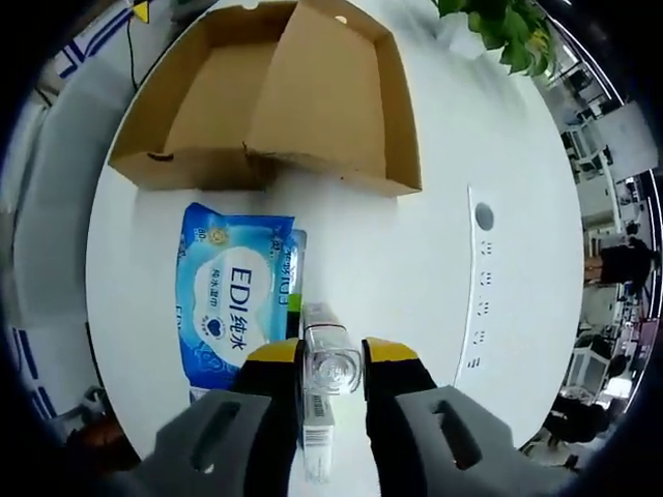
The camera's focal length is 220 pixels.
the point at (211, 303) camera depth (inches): 6.5
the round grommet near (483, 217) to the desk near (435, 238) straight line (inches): 3.8
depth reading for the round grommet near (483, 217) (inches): 10.0
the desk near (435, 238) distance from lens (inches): 9.4
